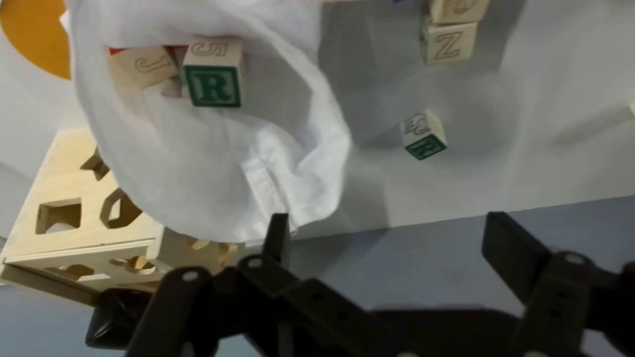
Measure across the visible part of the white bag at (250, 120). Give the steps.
True size ≈ 12.2 cm
Opposite edges: (88, 120), (343, 120)
Apparent size = 343 - 88 = 255 px
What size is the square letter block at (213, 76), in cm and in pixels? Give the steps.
True size ≈ 3.8 cm
Opposite edges: (213, 106), (214, 37)
Apparent size = √((214 - 213)² + (106 - 37)²) = 69 px
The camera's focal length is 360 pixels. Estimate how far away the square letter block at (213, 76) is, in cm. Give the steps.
Distance from the camera = focal length × true size / apparent size = 360 × 3.8 / 69 = 19.8 cm
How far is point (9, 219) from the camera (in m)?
0.485
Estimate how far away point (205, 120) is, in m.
0.224
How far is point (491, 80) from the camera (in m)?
0.306
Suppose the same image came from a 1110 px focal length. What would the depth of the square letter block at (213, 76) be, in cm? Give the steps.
Distance from the camera = focal length × true size / apparent size = 1110 × 3.8 / 69 = 61.1 cm
